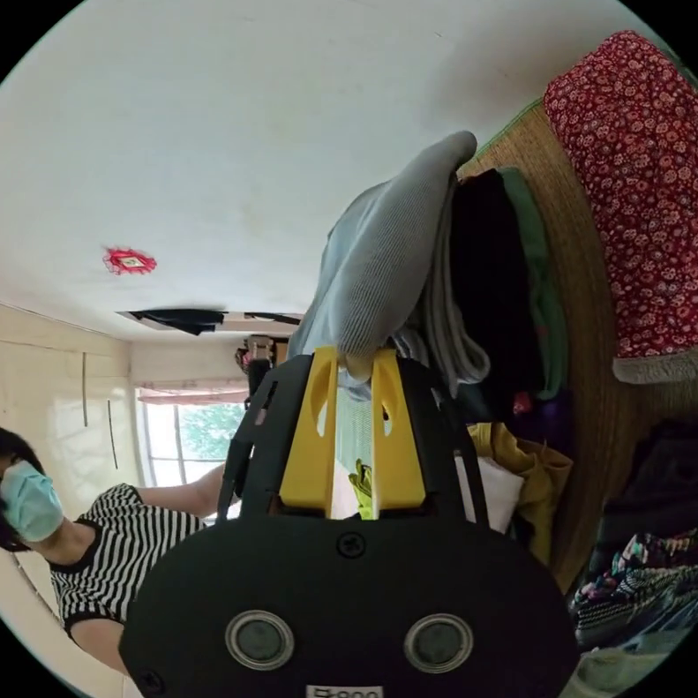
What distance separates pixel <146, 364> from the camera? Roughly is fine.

~12 feet

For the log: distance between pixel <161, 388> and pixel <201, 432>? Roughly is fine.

~4 feet

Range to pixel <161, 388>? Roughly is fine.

~12 feet

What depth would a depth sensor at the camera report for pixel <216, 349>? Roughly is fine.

~13 feet

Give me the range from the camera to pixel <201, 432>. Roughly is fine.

~13 feet

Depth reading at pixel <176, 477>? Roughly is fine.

~12 feet

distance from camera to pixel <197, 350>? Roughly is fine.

~13 feet

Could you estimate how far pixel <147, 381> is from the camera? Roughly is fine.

~12 feet

